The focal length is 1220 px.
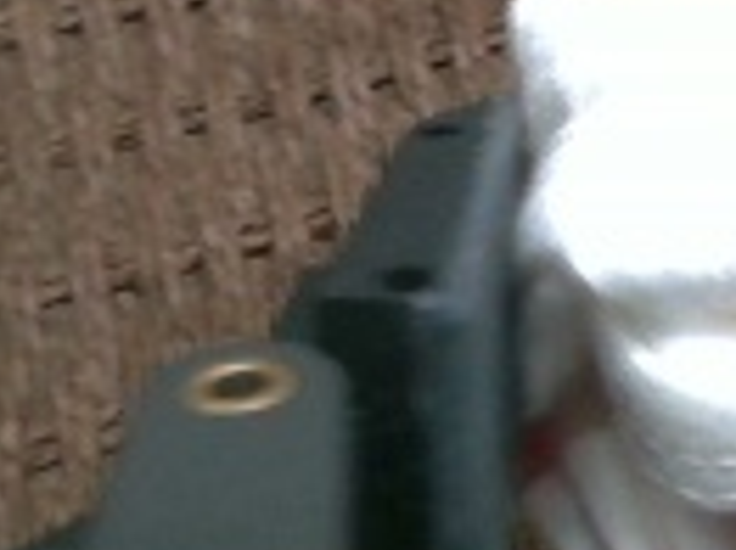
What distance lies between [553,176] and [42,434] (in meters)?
0.124

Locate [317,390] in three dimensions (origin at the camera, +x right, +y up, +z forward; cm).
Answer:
(-0.3, -0.8, 8.1)

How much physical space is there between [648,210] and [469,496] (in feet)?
0.086

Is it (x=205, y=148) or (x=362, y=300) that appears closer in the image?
(x=362, y=300)

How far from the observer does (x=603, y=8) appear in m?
0.110

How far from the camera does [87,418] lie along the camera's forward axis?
20.0cm

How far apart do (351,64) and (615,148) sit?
13.2 centimetres

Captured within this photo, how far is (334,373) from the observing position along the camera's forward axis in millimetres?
83

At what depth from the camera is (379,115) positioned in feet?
0.724

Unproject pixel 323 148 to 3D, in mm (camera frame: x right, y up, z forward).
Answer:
(-7, 22, 218)

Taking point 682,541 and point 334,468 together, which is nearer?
point 334,468

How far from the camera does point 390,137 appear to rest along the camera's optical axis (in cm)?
21.8

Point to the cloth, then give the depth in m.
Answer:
(727, 491), 0.092 m

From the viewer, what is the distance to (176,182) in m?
0.217

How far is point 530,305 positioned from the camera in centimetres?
9.9

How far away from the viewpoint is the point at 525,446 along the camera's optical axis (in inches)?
4.01

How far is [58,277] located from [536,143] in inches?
4.75
